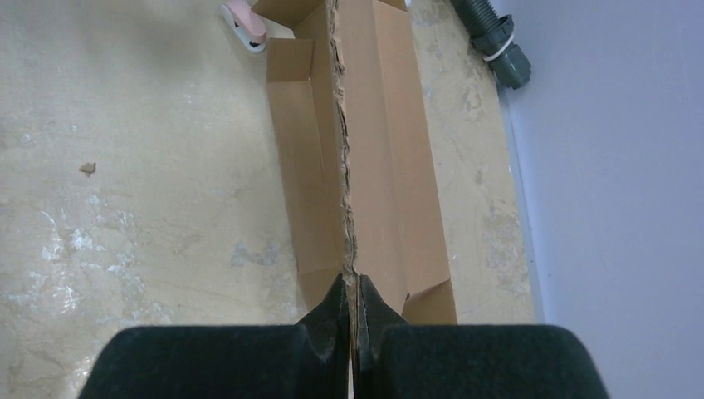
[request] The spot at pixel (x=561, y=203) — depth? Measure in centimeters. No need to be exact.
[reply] I'd say 58 centimeters.
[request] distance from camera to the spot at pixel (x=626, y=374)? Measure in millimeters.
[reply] Roughly 525 millimeters.
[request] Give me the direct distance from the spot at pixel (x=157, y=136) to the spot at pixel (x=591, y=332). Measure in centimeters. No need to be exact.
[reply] About 69 centimeters.
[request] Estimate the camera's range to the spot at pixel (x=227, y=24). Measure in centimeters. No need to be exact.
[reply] Its depth is about 46 centimeters.
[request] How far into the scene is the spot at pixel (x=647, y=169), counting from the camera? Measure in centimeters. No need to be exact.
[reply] The depth is 46 centimeters.
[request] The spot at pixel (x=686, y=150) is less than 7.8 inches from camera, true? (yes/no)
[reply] no
